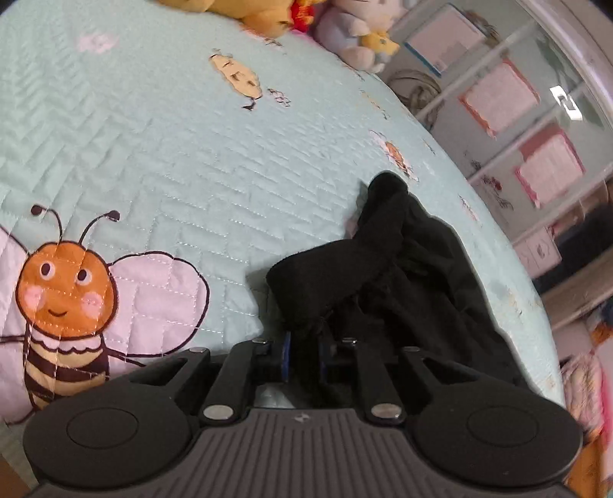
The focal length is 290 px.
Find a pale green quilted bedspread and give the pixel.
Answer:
[161,153]

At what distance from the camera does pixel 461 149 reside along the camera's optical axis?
6.367ft

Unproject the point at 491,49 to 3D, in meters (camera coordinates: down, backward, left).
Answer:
(-1.689, -1.421, -1.518)

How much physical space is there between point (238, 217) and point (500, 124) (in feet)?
7.996

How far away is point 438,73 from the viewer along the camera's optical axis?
5.745 feet

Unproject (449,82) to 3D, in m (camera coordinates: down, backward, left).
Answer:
(-1.430, -1.743, -1.191)

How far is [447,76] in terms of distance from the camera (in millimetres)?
1727

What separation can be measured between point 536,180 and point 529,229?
42.7cm

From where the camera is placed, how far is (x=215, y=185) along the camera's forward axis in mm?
207

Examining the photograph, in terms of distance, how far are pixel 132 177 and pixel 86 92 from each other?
103 mm

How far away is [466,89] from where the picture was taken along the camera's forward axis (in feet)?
5.572

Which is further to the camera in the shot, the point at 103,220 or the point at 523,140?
the point at 523,140

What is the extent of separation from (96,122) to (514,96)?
2.587 metres

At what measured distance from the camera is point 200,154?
21.4cm

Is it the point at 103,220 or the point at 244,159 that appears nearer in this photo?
the point at 103,220

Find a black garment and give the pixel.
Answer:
(405, 268)

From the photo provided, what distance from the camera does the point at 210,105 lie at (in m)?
0.256

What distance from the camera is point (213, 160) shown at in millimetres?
219
